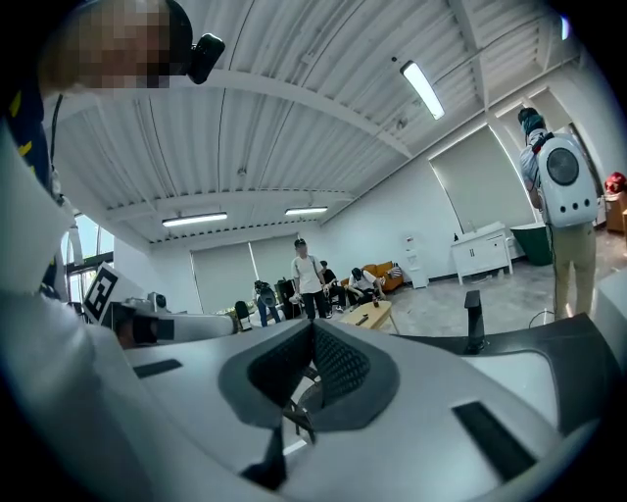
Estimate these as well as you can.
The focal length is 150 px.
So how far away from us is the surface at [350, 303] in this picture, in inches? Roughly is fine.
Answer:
123 inches
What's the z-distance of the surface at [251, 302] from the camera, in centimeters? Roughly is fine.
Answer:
409 centimeters
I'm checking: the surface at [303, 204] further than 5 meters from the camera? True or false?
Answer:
false
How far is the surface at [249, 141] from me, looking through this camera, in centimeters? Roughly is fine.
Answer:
158 centimeters
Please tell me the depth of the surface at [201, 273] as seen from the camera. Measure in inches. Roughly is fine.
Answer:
139 inches
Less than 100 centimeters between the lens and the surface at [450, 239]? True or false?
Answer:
false
